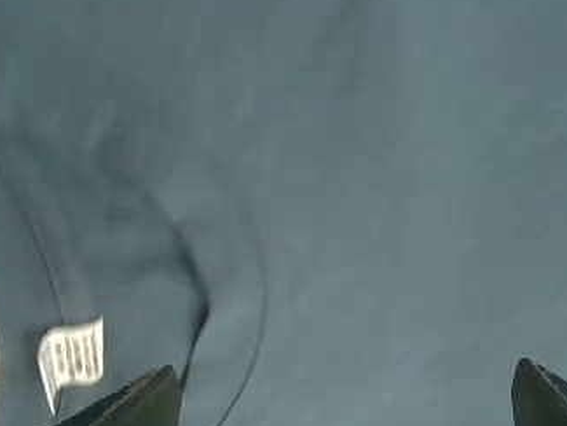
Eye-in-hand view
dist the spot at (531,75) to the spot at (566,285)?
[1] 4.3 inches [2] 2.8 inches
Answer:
1
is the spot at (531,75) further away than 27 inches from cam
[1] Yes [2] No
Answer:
2
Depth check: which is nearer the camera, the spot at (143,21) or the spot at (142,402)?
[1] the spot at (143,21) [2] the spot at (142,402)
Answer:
2
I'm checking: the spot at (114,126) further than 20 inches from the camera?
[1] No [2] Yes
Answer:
1
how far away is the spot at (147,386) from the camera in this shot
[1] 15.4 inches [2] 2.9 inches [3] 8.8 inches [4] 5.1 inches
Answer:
4
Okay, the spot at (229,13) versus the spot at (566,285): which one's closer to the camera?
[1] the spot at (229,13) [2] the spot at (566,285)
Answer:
1
